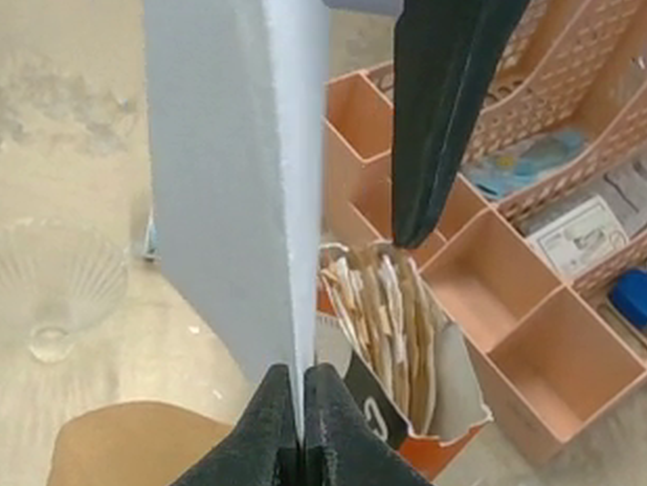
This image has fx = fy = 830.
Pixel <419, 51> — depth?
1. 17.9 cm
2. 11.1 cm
1
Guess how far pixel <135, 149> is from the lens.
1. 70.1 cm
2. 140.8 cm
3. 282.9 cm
1
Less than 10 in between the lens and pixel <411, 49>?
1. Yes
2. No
1
